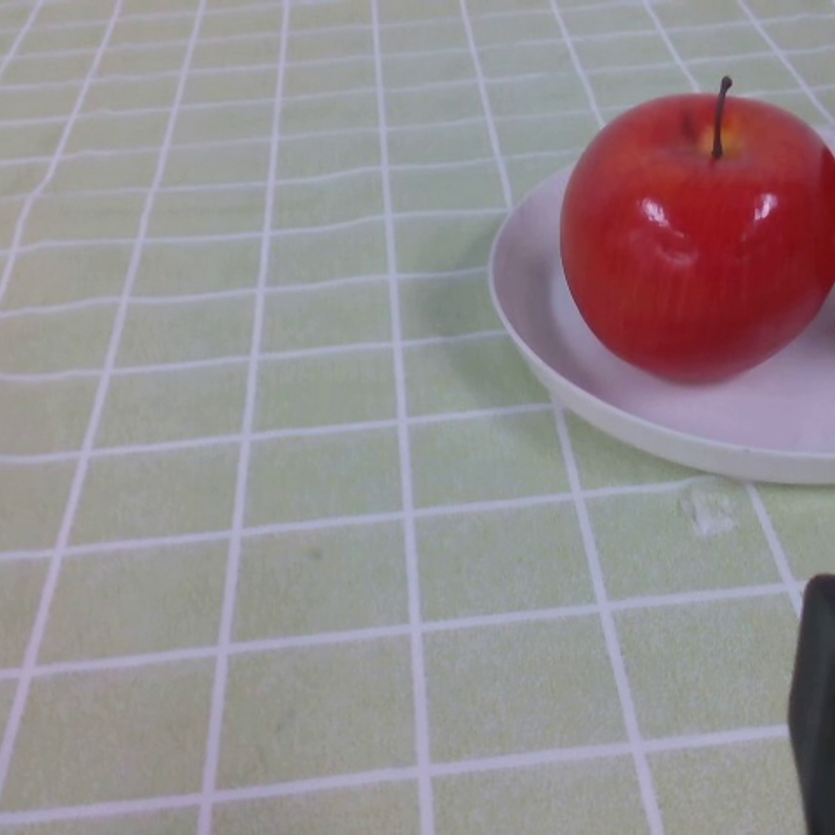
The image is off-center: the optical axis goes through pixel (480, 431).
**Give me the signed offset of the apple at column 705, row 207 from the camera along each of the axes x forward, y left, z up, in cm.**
(27.6, -5.9, 5.9)

